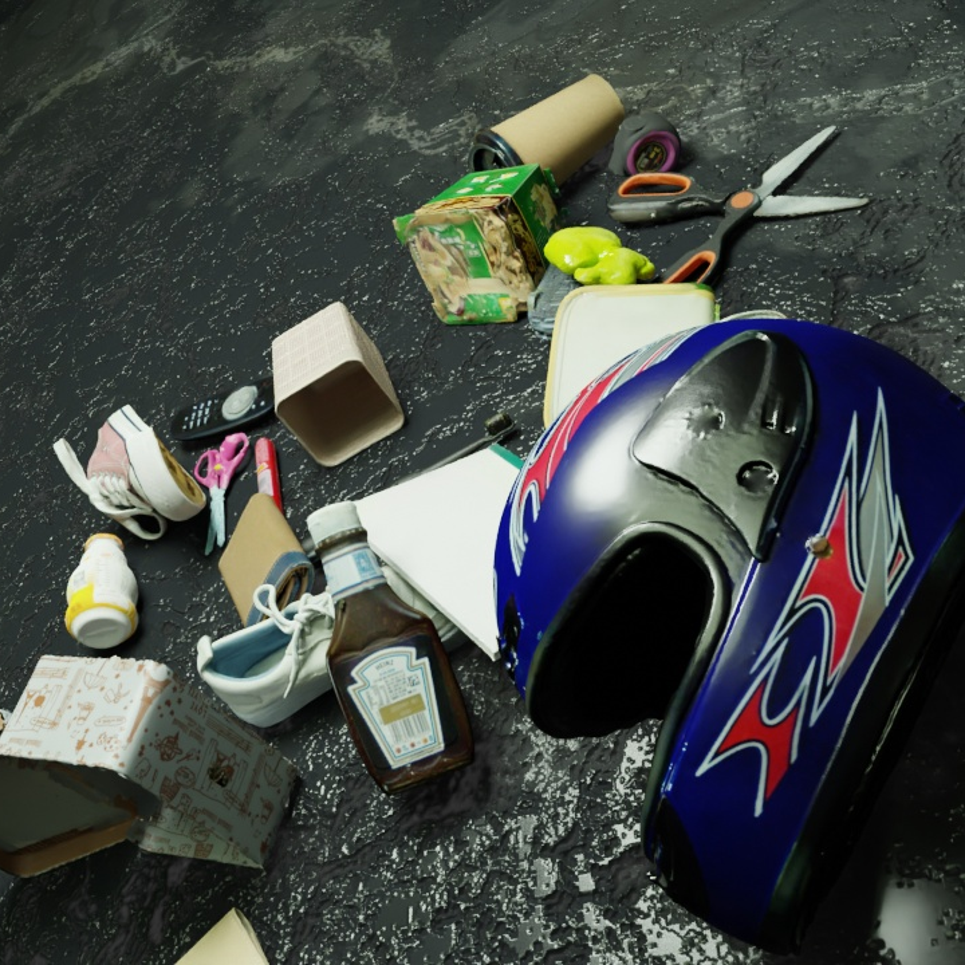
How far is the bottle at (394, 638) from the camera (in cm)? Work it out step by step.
Edge pixels: (331, 505), (429, 779)
Physical size across the view ≈ 19.7 cm
Size in the image = sqrt((429 - 331)^2 + (779 - 505)^2) = 291 px
Focal length ≈ 1230 px
Distance = focal length * physical size / size in the image = 1230 * 19.7 / 291 = 83.3 cm
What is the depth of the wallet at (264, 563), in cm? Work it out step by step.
Edge pixels: (251, 496), (302, 593)
Physical size across the view ≈ 9.1 cm
Size in the image = sqrt((302 - 251)^2 + (593 - 496)^2) = 110 px
Distance = focal length * physical size / size in the image = 1230 * 9.1 / 110 = 101.8 cm
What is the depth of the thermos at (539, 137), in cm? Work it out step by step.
Edge pixels: (473, 171), (618, 95)
Physical size across the view ≈ 15.4 cm
Size in the image = sqrt((618 - 473)^2 + (171 - 95)^2) = 164 px
Distance = focal length * physical size / size in the image = 1230 * 15.4 / 164 = 115.5 cm
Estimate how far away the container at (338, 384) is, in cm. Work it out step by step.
Edge pixels: (293, 326), (367, 448)
Physical size across the view ≈ 12.8 cm
Size in the image = sqrt((367 - 293)^2 + (448 - 326)^2) = 143 px
Distance = focal length * physical size / size in the image = 1230 * 12.8 / 143 = 110.1 cm
